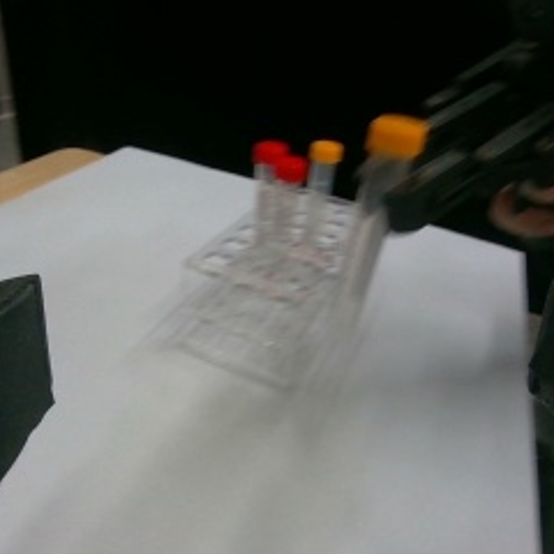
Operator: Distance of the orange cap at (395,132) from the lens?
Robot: 7.8 in or so.
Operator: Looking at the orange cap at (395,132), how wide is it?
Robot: Roughly 0.9 in.
